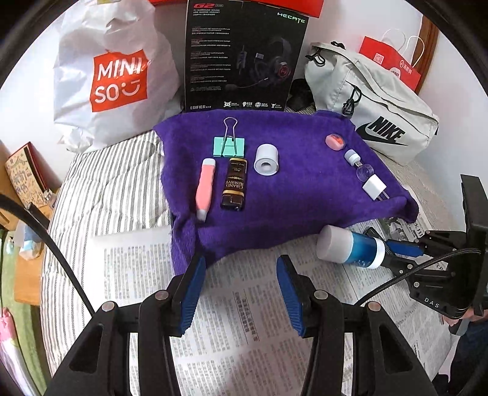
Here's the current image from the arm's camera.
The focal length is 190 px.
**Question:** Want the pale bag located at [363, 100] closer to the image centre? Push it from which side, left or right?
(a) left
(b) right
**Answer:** b

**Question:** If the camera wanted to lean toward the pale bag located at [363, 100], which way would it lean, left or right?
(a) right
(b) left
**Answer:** a

